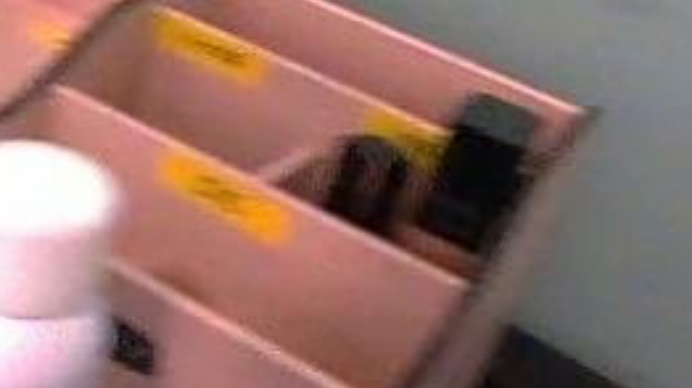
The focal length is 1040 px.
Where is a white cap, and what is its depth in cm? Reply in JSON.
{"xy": [35, 204], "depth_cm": 21.5}
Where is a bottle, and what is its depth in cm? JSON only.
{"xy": [6, 347], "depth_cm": 22.0}
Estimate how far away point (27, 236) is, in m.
0.210
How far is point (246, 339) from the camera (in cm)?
28.9
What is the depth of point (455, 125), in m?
0.323
